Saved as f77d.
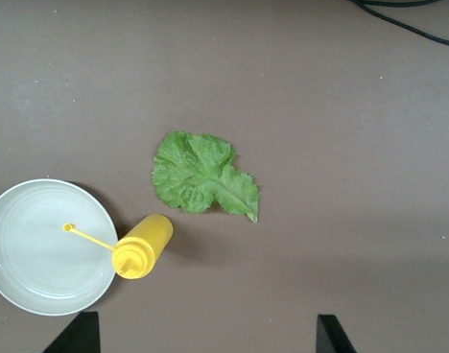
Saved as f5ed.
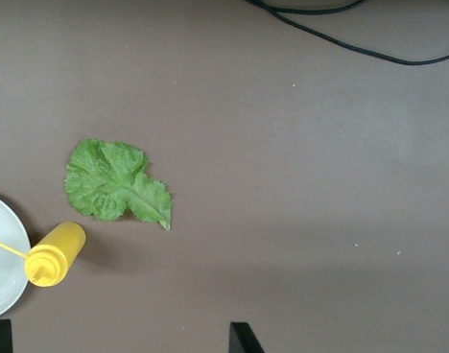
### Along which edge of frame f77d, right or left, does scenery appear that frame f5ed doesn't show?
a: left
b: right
a: left

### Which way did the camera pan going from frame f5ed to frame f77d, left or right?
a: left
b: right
a: left

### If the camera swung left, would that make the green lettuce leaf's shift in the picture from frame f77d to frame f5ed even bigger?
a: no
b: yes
a: no

